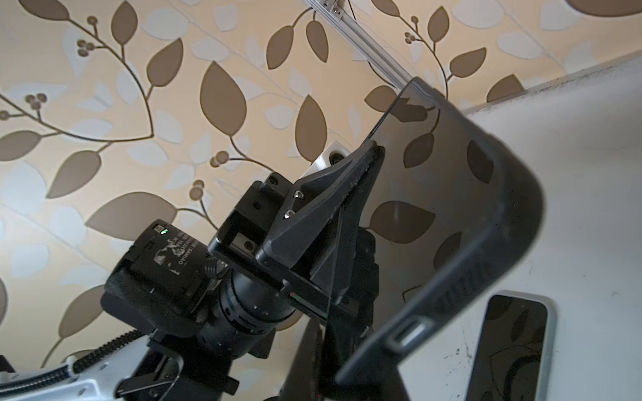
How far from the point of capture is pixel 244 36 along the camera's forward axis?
2.103 feet

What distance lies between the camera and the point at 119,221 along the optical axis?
23.87 inches

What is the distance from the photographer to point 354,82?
71.1cm

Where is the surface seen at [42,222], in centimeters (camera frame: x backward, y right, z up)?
(-57.7, -52.1, -3.4)

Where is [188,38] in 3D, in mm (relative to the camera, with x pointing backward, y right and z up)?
(-615, -289, 338)

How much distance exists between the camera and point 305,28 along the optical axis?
0.673m

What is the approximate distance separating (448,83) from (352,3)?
0.295 m

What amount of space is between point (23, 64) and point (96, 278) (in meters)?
0.403

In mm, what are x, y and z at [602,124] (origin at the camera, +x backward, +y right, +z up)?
(-329, 371, 94)

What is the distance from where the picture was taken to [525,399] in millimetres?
261

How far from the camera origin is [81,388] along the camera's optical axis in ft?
0.802

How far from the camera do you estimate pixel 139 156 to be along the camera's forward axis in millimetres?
606

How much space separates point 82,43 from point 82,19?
0.046 m

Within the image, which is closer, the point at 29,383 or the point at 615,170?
the point at 29,383

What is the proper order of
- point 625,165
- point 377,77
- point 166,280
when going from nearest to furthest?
1. point 166,280
2. point 625,165
3. point 377,77

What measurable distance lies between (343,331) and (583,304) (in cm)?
31.6

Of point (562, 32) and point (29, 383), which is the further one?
point (562, 32)

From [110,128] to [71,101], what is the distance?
0.257ft

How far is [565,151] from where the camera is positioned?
357mm

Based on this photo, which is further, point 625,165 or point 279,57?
point 279,57

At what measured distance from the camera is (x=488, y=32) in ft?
1.540

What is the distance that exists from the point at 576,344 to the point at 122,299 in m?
0.385

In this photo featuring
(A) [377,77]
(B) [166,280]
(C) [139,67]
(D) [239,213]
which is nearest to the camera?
(D) [239,213]
